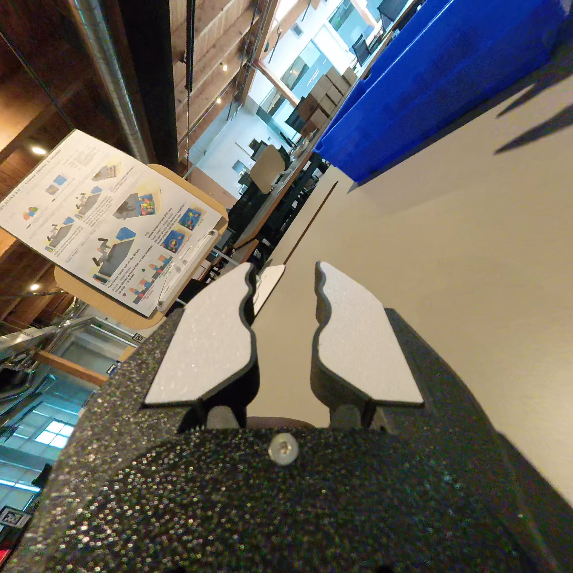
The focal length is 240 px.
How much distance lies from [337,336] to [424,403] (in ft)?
0.099

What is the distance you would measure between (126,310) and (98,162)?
0.356 meters

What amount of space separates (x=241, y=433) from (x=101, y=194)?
67.1 cm

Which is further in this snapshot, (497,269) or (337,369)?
(497,269)

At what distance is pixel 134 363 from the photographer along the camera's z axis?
72 mm

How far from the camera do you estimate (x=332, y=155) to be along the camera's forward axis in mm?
425

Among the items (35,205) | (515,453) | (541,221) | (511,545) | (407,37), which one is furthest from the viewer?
(35,205)

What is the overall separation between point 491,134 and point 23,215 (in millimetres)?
828

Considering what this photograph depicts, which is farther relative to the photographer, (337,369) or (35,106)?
(35,106)

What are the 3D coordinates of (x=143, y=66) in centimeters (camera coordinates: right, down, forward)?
(-169.8, -260.9, 284.6)

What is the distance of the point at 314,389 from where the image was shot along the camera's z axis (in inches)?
3.06

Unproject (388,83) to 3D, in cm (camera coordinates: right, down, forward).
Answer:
(12.2, -24.3, 28.8)

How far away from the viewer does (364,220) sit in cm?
34.4

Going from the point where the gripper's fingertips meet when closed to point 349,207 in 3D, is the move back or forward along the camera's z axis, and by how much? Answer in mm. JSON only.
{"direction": "forward", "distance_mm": 272}

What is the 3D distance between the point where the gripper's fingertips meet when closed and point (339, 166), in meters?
0.375

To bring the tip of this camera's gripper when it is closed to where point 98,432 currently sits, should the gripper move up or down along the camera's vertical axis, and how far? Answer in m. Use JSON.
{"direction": "down", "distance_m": 0.043}

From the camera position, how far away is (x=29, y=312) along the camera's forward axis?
4994mm

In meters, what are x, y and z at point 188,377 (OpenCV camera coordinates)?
(-0.028, 0.026, 0.068)

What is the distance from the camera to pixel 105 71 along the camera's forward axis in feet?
7.847

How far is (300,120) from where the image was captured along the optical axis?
2640 millimetres

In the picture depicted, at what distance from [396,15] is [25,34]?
435.2 cm

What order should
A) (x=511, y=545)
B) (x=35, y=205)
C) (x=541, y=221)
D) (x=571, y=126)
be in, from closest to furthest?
(x=511, y=545)
(x=541, y=221)
(x=571, y=126)
(x=35, y=205)

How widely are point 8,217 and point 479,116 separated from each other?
0.863 meters

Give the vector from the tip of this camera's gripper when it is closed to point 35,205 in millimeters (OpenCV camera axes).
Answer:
(-555, -170, 388)

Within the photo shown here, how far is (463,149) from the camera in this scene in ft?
0.824

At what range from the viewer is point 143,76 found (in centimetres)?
301.3

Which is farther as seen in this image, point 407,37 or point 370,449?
point 407,37
